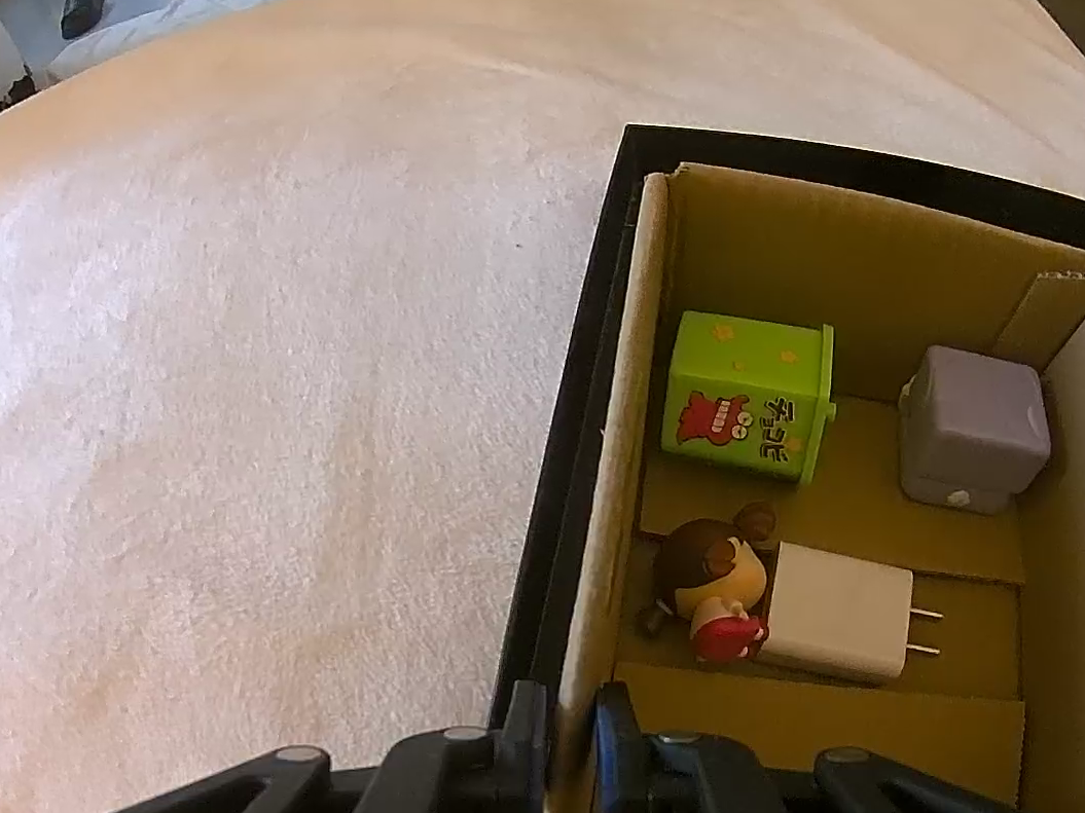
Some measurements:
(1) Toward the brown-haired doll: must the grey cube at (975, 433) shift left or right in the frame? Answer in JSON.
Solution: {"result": "left"}
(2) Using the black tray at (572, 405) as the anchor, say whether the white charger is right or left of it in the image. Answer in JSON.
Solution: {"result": "right"}
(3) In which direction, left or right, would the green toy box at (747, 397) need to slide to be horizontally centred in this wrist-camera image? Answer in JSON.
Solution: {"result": "left"}
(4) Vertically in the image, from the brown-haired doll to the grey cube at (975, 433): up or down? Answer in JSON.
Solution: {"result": "up"}
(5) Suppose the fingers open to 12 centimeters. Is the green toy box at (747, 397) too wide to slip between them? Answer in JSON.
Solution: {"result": false}
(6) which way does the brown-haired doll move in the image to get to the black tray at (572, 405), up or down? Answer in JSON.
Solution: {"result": "up"}
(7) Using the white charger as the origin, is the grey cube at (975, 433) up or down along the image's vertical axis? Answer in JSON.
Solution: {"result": "up"}
